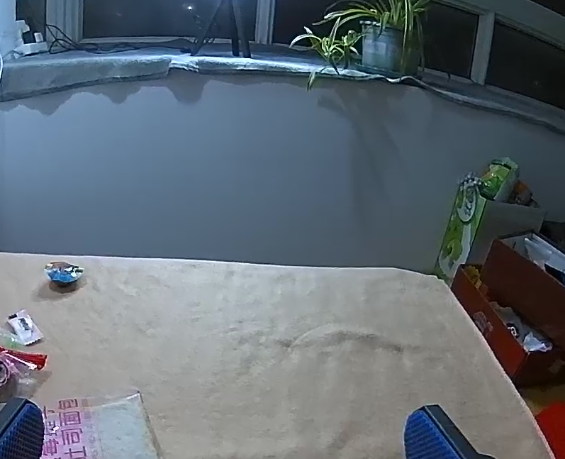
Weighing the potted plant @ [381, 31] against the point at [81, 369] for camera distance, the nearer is the point at [81, 369].
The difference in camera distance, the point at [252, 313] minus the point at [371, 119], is -18 inches.
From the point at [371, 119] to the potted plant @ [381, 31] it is 7 inches.
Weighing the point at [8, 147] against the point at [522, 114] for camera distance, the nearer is the point at [8, 147].
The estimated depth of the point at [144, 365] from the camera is 13 inches.
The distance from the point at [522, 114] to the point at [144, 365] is 39 inches.
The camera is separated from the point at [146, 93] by 31 inches.
